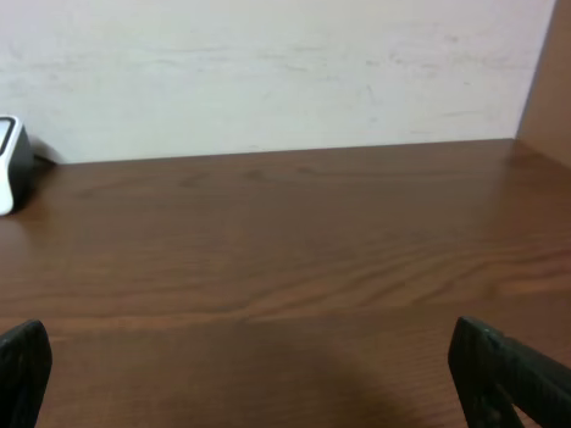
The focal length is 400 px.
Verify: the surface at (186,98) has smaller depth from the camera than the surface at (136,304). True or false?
false

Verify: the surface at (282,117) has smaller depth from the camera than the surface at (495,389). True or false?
false

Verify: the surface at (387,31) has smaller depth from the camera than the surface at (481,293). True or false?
false

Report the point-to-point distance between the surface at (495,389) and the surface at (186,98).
52.7 cm

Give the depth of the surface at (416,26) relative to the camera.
54.9 cm

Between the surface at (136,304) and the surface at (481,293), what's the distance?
29.8 cm

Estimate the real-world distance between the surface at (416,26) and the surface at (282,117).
21.5 cm

